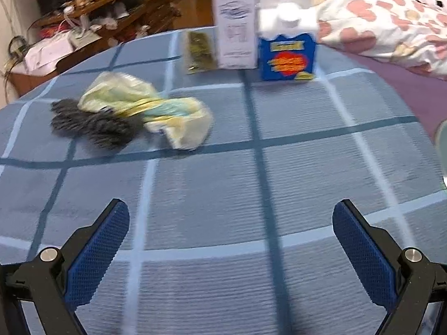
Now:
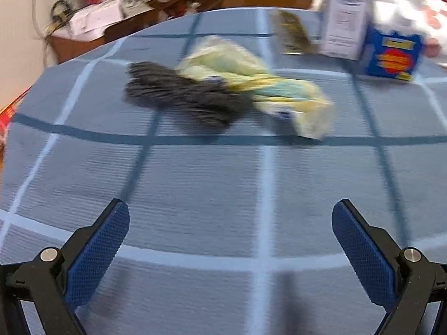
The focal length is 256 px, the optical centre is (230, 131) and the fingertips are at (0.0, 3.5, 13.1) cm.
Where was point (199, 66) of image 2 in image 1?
[94, 100]
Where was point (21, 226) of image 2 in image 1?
out of view
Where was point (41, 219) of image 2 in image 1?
out of view
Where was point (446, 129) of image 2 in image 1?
[344, 121]
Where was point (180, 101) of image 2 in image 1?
[85, 130]
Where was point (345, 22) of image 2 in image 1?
[236, 35]
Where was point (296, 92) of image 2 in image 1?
[177, 109]
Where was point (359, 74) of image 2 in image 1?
[255, 81]
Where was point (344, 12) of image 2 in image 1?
[234, 26]
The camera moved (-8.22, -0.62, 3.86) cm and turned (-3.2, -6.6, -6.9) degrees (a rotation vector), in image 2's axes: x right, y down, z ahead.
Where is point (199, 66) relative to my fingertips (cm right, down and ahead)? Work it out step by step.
Match in image 1: (94, 100)
Lens distortion: too large to triangulate
Estimated depth ~ 21.5 cm
Right of the camera ~ -2.7 cm
Down from the camera ~ -5.6 cm
From the fingertips = (right, down, depth) - fingertips = (-2.7, -5.6, 21.5) - (0.0, 3.5, 13.1) = (-2.7, -9.1, 8.4) cm
Between the fingers? no
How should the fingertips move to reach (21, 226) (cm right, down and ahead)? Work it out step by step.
Match in image 1: out of view, so can't triangulate
Estimated depth ~ 14.5 cm
Right of the camera ~ -17.1 cm
Down from the camera ~ 7.8 cm
From the fingertips = (right, down, depth) - fingertips = (-17.1, 7.8, 14.5) - (0.0, 3.5, 13.1) = (-17.1, 4.3, 1.4) cm
Between the fingers? no
